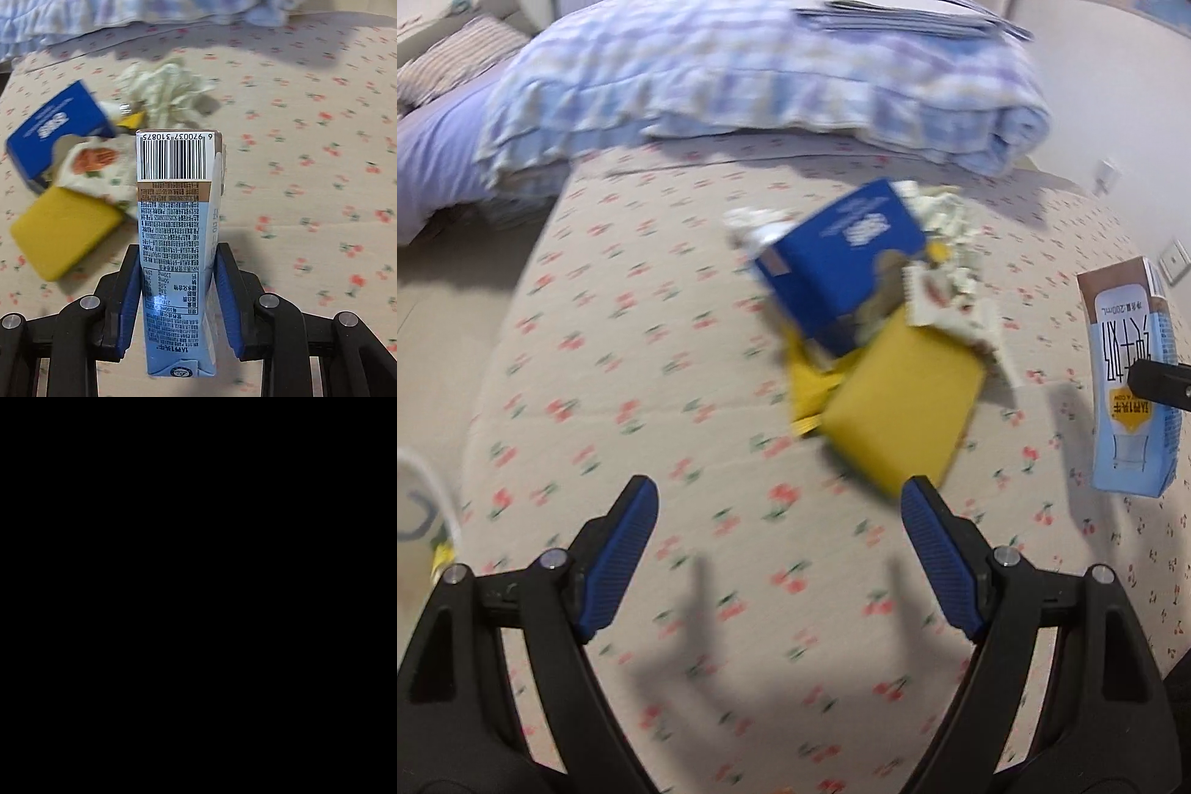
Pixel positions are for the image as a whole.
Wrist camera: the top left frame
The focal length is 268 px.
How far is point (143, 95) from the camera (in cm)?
23.8
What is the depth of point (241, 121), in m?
0.25
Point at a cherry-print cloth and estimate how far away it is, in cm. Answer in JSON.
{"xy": [372, 182], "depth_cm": 19.2}
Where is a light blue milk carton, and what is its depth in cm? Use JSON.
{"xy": [175, 247], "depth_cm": 10.0}
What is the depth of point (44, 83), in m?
0.35
